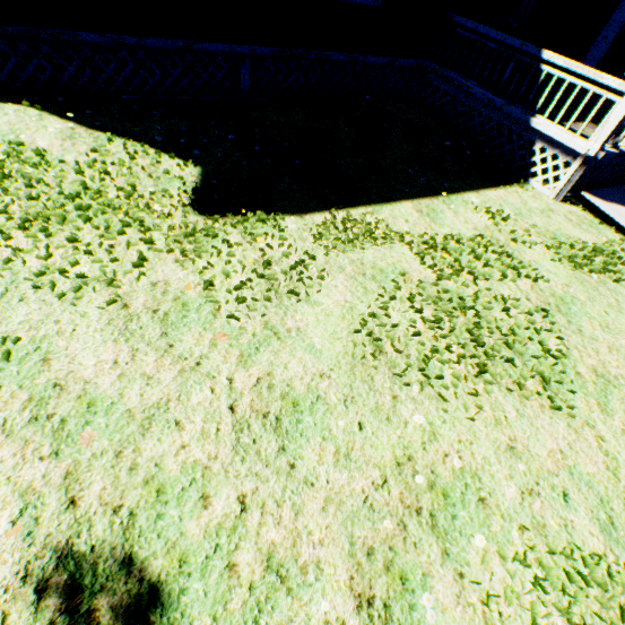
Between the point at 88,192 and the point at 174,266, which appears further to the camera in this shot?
the point at 88,192

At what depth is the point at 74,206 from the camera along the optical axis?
13.6ft

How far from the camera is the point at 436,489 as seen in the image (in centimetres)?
290

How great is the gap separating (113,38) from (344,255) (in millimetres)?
5629

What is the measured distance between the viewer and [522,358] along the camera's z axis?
4.04 meters

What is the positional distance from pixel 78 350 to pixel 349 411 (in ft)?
7.92

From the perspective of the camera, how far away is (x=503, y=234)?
20.3ft

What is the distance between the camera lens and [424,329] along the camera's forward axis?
4027 mm

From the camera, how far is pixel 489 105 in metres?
8.59

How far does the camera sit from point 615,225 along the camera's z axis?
24.9 ft

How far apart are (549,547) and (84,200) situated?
577 centimetres

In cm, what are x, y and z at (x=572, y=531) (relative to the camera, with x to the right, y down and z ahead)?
(207, 175, 290)

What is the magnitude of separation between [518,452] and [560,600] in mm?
1057

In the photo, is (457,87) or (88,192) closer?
(88,192)

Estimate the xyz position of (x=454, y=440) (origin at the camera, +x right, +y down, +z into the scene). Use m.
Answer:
(1.26, 1.14, 3.22)

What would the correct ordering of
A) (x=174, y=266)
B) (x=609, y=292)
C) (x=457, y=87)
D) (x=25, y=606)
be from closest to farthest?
(x=25, y=606) < (x=174, y=266) < (x=609, y=292) < (x=457, y=87)

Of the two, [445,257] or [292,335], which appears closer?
[292,335]

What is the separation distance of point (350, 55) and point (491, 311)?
7248mm

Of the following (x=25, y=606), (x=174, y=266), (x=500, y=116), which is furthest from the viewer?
(x=500, y=116)

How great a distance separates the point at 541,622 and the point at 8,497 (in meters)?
3.67

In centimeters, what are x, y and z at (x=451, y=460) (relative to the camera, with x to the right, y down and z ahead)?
(118, 127, 309)

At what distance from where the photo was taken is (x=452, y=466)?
3.06m

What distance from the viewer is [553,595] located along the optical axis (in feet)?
8.48
